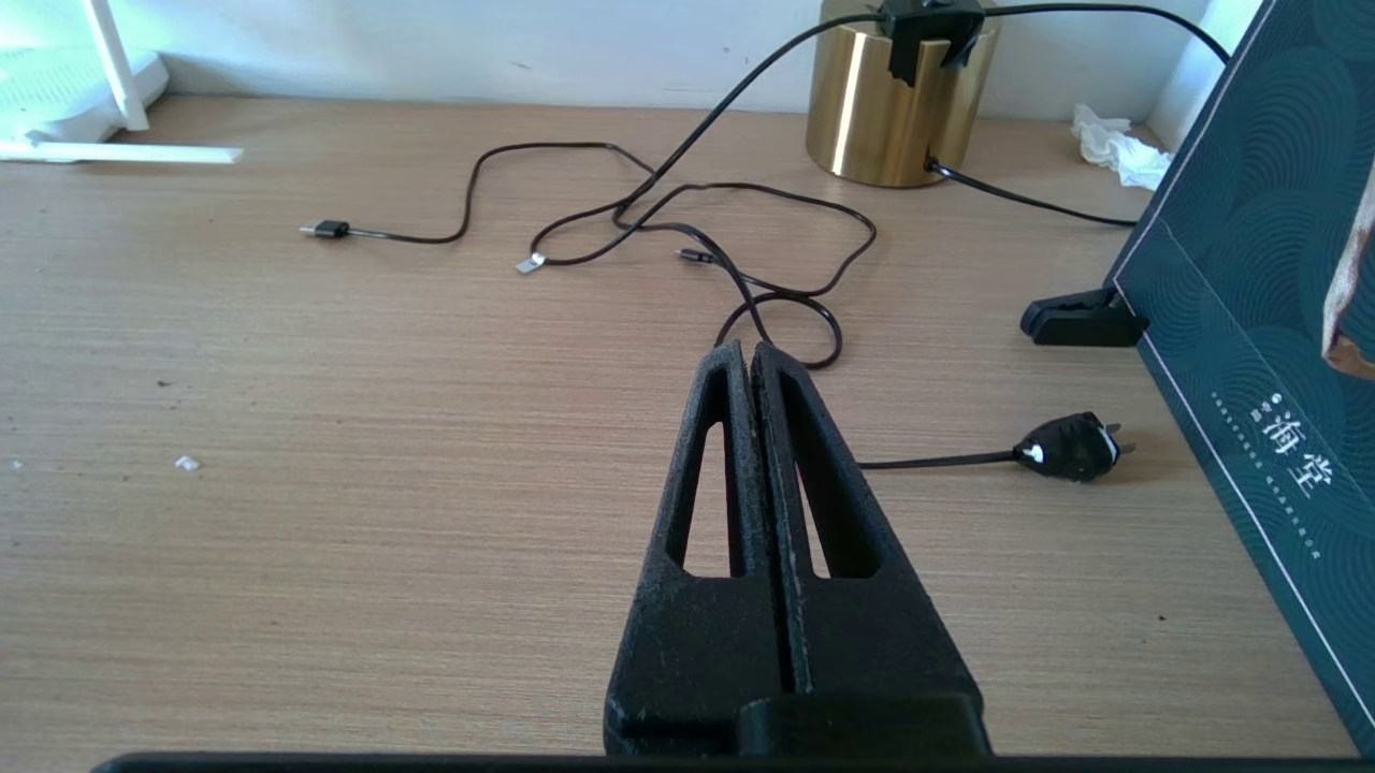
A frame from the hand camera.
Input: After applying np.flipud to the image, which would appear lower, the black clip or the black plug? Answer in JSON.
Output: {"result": "the black clip"}
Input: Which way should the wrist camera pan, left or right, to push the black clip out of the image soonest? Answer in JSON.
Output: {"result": "left"}
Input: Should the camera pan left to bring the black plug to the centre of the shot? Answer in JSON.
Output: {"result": "no"}
